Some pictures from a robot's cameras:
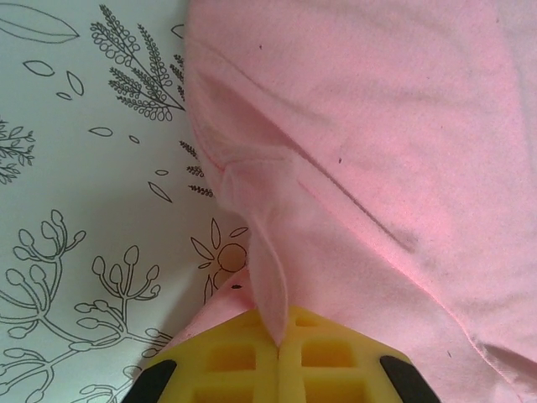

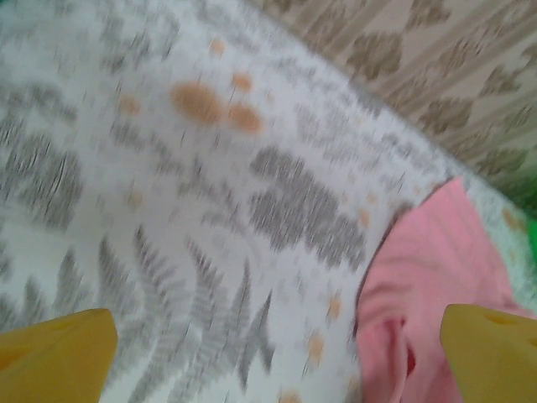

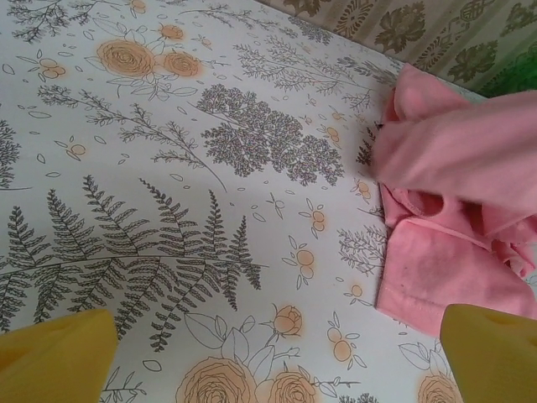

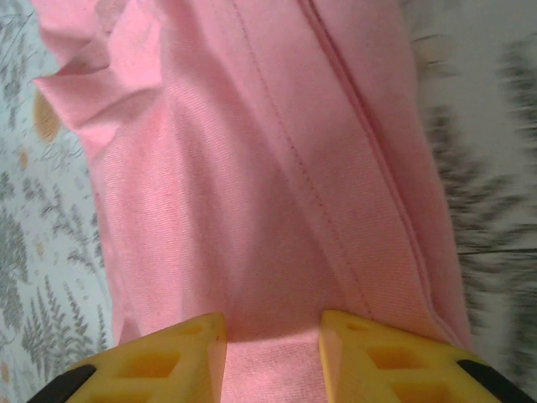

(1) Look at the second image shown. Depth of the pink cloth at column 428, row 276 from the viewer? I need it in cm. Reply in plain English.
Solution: Estimated at 33.0 centimeters.
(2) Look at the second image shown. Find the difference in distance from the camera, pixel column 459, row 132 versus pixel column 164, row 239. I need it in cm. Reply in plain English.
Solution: Around 27.6 centimeters, I think.
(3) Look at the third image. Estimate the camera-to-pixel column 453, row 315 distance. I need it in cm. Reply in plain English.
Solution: Somewhere near 8.9 centimeters.
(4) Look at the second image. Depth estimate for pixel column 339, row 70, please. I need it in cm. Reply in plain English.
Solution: Maybe 38.8 centimeters.
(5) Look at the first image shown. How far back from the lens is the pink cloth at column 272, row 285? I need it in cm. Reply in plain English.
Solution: Its depth is about 9.7 centimeters.
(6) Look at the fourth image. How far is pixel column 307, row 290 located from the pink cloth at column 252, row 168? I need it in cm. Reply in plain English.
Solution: Close to 3.7 centimeters.
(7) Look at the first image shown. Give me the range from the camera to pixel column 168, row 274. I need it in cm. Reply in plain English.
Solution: Estimated at 10.6 centimeters.
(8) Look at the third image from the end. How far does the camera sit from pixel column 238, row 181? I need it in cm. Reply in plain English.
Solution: It's roughly 24.4 centimeters from the lens.
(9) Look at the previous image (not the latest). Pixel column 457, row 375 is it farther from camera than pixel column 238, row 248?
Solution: nope
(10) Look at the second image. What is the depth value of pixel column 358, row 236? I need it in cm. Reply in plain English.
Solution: Somewhere near 29.5 centimeters.
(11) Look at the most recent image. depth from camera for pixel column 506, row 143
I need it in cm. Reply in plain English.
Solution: Estimated at 6.8 centimeters.
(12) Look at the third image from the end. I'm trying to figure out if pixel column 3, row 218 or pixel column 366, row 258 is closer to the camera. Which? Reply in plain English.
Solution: Pixel column 3, row 218 is closer to the camera.
